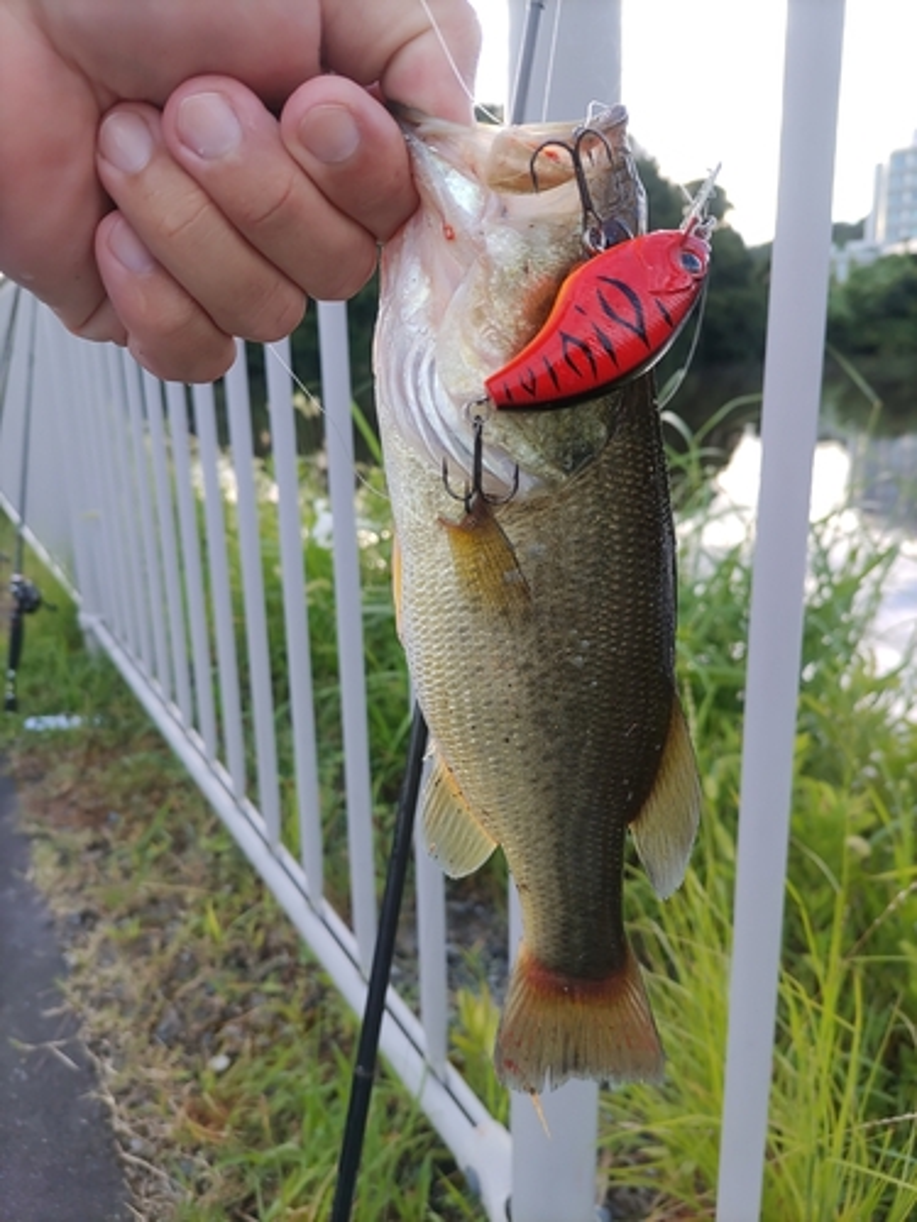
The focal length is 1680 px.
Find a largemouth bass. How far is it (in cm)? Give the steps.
Pixel: (531, 592)
Edge pixels: (480, 130), (590, 1076)
Size in the image = sqrt((590 - 480)^2 + (1076 - 130)^2) = 952 px
True size ≈ 22.7 cm
Depth = focal length * true size / size in the image = 1680 * 22.7 / 952 = 40.1 cm
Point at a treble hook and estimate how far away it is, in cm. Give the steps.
Pixel: (590, 216)
Edge pixels: (563, 140), (607, 248)
Size in the image = sqrt((607 - 563)^2 + (248 - 140)^2) = 117 px
True size ≈ 2.6 cm
Depth = focal length * true size / size in the image = 1680 * 2.6 / 117 = 37.3 cm
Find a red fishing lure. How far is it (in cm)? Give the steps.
Pixel: (612, 316)
Edge pixels: (497, 406), (715, 174)
Size in the image = sqrt((715 - 497)^2 + (406 - 174)^2) = 318 px
True size ≈ 6.3 cm
Depth = focal length * true size / size in the image = 1680 * 6.3 / 318 = 33.3 cm
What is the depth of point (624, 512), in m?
0.393
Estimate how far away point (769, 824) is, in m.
0.484
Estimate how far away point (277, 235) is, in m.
0.391
